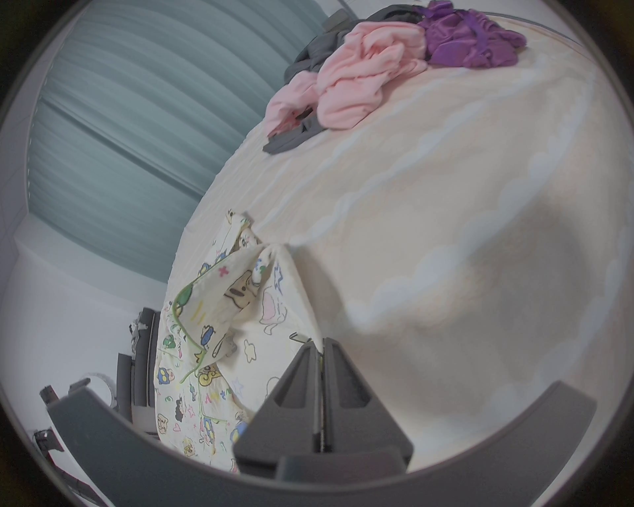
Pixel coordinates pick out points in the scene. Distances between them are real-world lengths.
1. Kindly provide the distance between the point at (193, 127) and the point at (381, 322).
The estimated distance from the point at (381, 322) to the point at (193, 127) is 159 centimeters.
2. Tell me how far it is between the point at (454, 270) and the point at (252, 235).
The distance separating the point at (454, 270) and the point at (252, 235) is roughly 21 centimeters.
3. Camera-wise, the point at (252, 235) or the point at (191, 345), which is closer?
Between the point at (252, 235) and the point at (191, 345), the one that comes first in depth is the point at (191, 345).
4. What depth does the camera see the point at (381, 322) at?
Looking through the camera, the point at (381, 322) is about 9 centimeters away.
